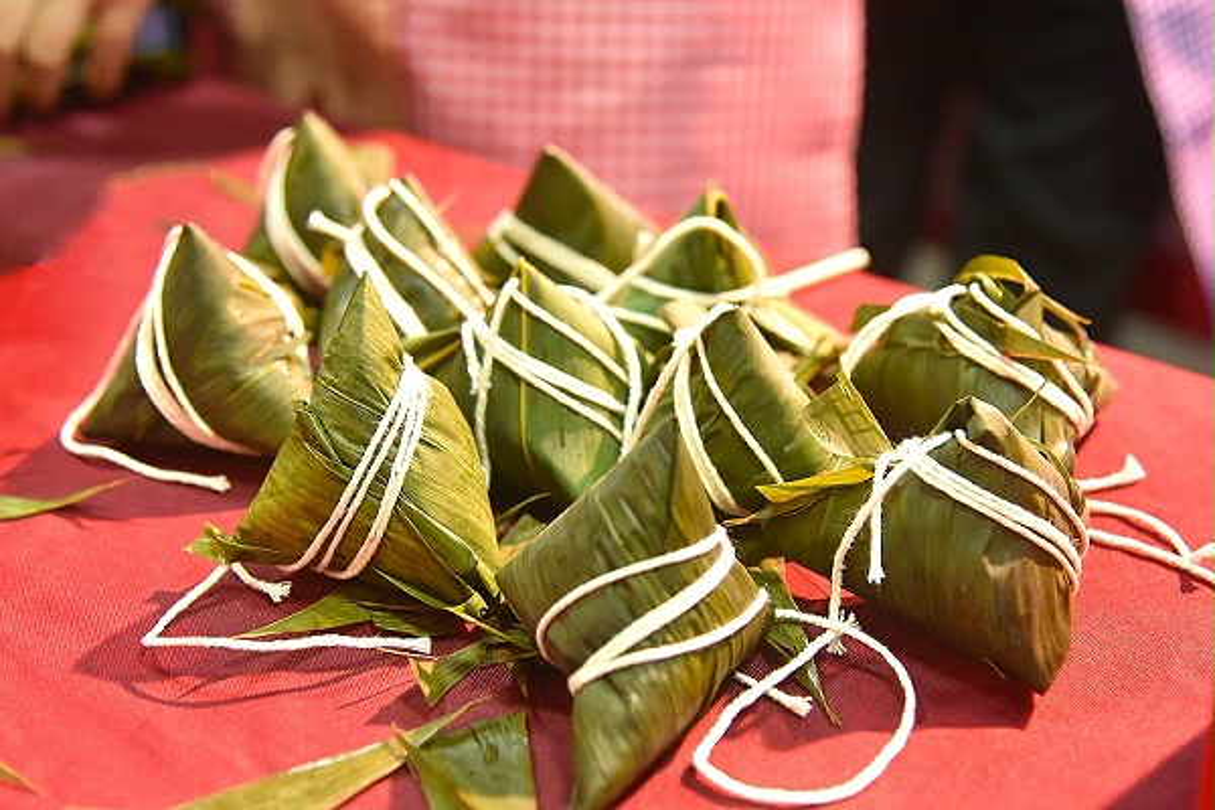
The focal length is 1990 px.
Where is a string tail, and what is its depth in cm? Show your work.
Pixel: (266, 642)
Endpoints: (165, 614), (430, 646)
Apparent size = sqrt((430 - 165)^2 + (646 - 614)^2) = 267 px
Real size ≈ 6.7 cm
Depth = focal length * real size / apparent size = 1990 * 6.7 / 267 = 49.9 cm
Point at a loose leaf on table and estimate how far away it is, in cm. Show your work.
Pixel: (357, 612)
Endpoints: (239, 636), (450, 622)
Apparent size = sqrt((450 - 239)^2 + (636 - 622)^2) = 211 px
Real size ≈ 5.4 cm
Depth = focal length * real size / apparent size = 1990 * 5.4 / 211 = 50.9 cm
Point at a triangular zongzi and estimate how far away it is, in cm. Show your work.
Pixel: (375, 478)
Endpoints: (359, 284), (416, 596)
Apparent size = sqrt((416 - 359)^2 + (596 - 284)^2) = 317 px
Real size ≈ 8.1 cm
Depth = focal length * real size / apparent size = 1990 * 8.1 / 317 = 50.8 cm
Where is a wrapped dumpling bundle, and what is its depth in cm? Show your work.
Pixel: (946, 537)
Endpoints: (768, 489), (1076, 574)
Apparent size = sqrt((1076 - 768)^2 + (574 - 489)^2) = 320 px
Real size ≈ 7.8 cm
Depth = focal length * real size / apparent size = 1990 * 7.8 / 320 = 48.5 cm
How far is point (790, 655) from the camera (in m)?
0.49
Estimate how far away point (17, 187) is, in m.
0.73
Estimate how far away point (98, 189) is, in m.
0.74
